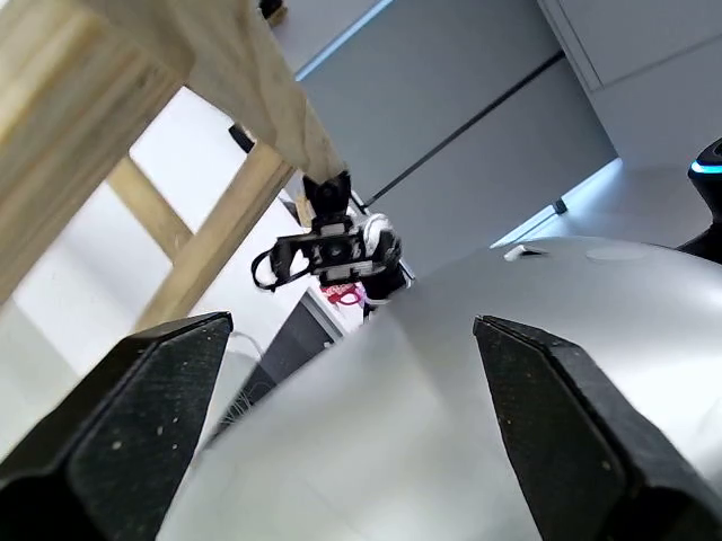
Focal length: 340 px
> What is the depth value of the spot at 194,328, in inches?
3.3 inches
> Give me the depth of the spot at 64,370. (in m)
0.236 meters
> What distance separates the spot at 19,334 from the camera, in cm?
22.4 centimeters
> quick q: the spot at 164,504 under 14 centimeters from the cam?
yes
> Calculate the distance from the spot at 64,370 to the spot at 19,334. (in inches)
1.4 inches
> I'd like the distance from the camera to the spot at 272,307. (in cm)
60.1 centimeters
